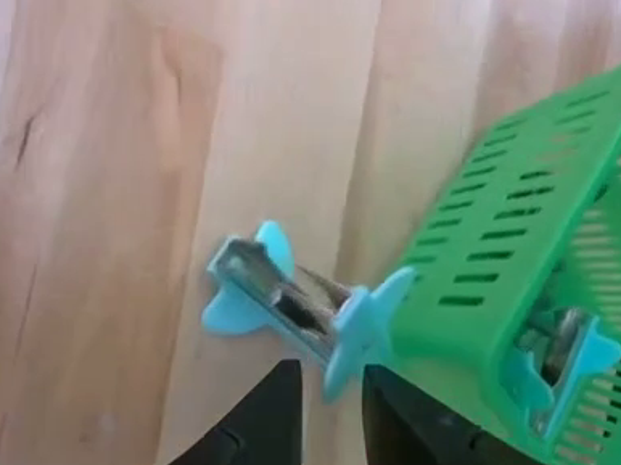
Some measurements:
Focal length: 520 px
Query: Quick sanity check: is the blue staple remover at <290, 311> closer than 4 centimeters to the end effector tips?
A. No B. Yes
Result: B. Yes
